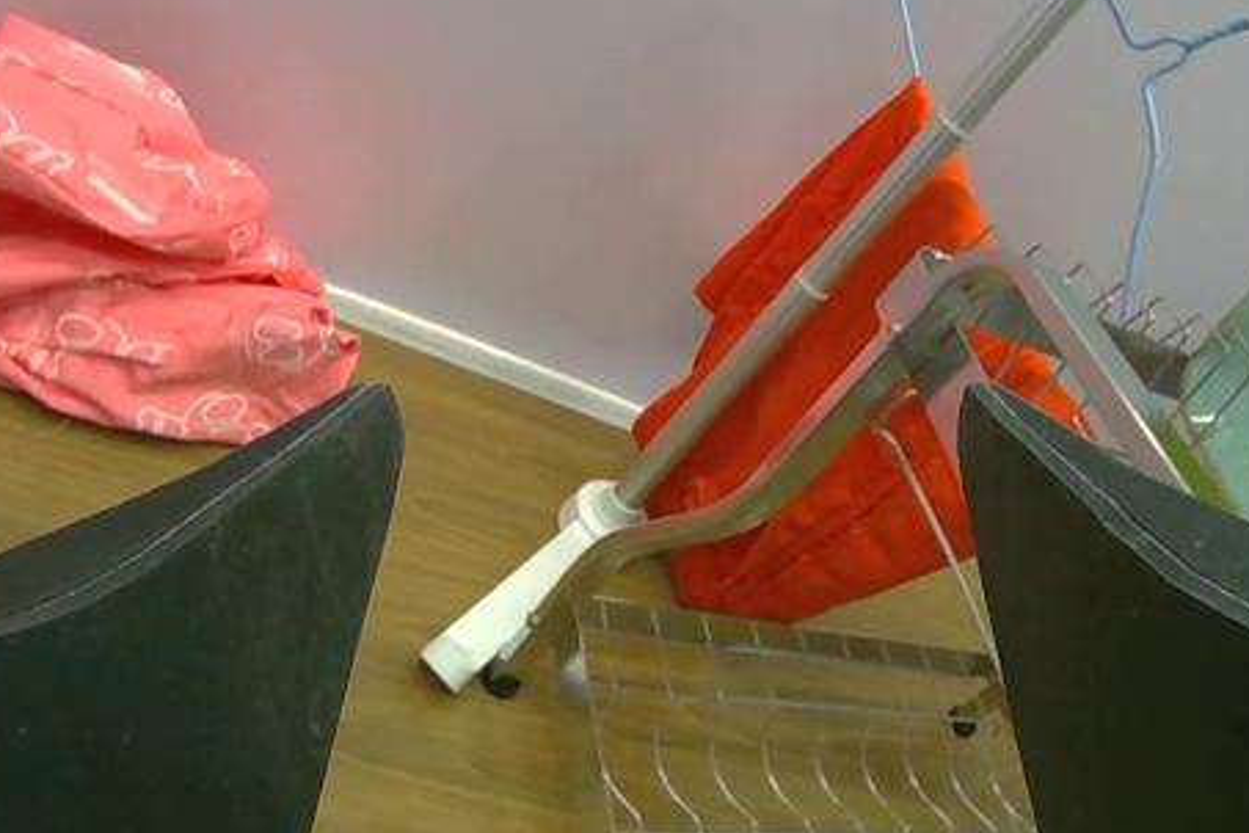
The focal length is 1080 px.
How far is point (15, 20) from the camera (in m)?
0.603
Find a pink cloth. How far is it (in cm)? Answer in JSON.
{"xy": [42, 235], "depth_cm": 58.0}
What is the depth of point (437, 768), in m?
0.565
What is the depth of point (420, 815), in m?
0.542
